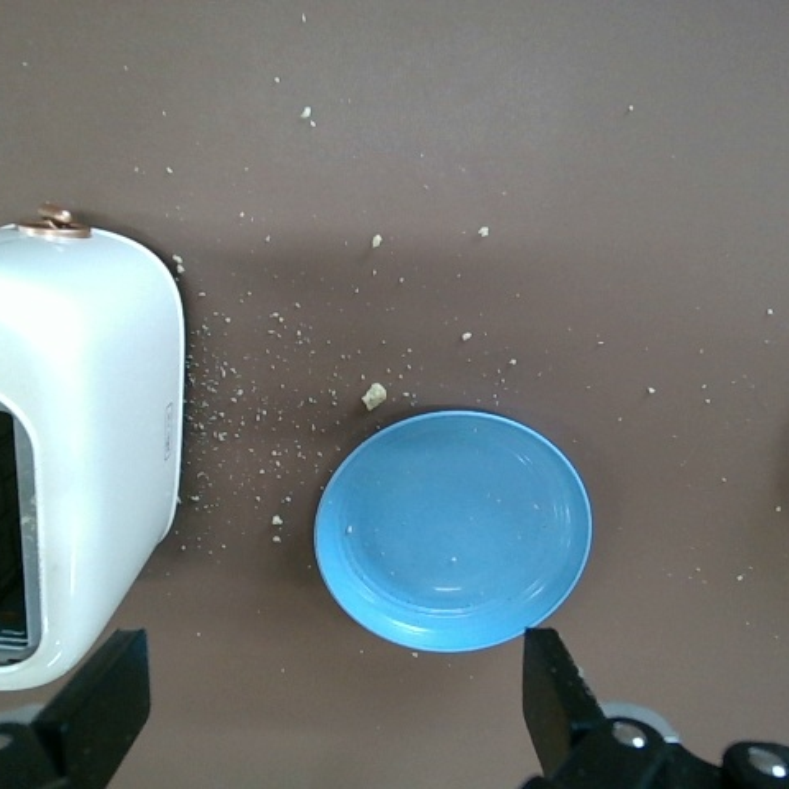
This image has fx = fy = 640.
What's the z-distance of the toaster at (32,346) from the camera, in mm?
268
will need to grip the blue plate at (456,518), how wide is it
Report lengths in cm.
19.8
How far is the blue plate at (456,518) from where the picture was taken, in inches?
18.6
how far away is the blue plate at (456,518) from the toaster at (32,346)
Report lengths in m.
0.309
